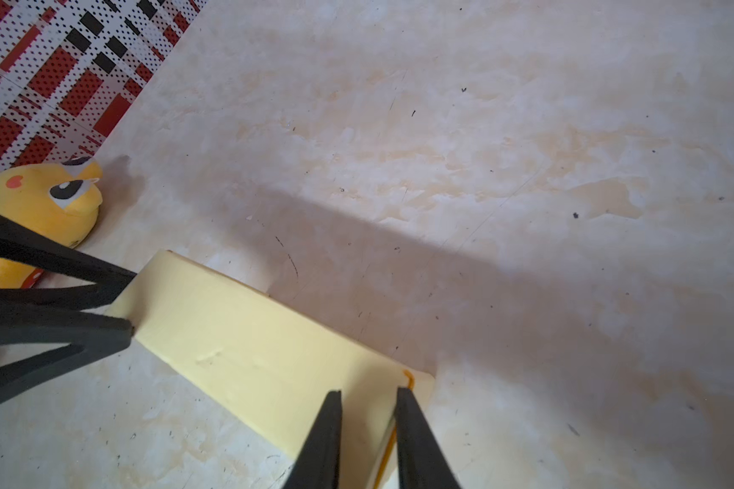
[INFO] the box near (x=253, y=343) lateral offset from jaws (metres): left by 0.047
[INFO] the box near (x=253, y=343) forward separation from the fingertips along the tool axis (metres): 0.027
[INFO] Euclidean distance to the yellow plush toy near (x=41, y=206) from fingertips (metres): 0.393
